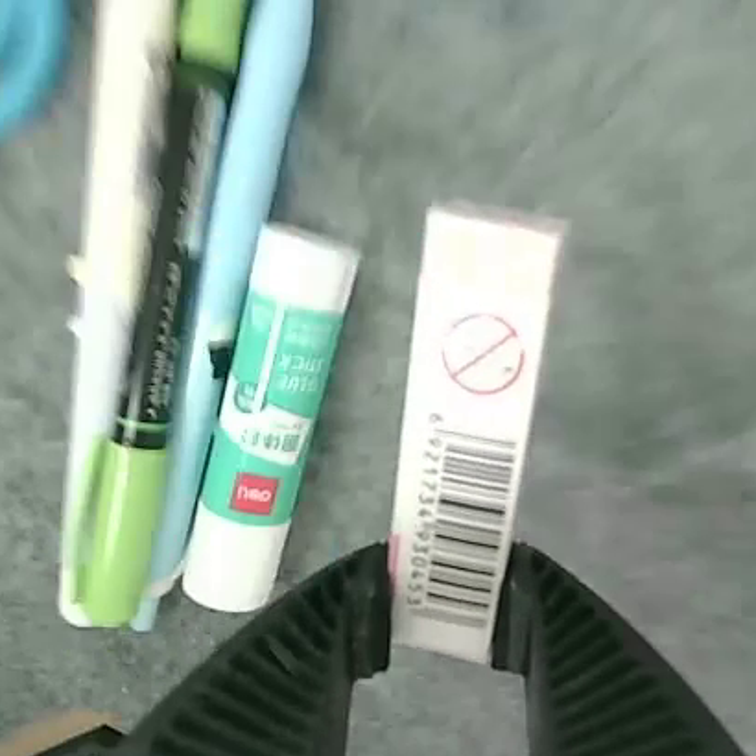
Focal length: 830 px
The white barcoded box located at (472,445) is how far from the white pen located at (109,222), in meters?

0.100m.

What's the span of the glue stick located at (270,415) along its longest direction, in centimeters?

8.6cm.

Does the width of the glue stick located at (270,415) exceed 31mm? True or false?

False.

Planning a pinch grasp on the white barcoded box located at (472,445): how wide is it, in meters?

0.018m.

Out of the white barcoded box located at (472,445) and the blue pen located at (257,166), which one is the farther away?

The blue pen.

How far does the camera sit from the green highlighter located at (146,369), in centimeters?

17.3cm.

